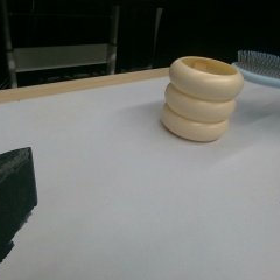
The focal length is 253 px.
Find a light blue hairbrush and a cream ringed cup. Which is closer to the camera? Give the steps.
Light blue hairbrush: at (267, 65), depth ≈ 41.0 cm
Cream ringed cup: at (205, 96), depth ≈ 32.0 cm
Comparison: 32.0 < 41.0
Closer: cream ringed cup
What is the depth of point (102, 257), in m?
0.199
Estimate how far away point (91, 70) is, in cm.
194.0
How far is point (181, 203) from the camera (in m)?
0.259
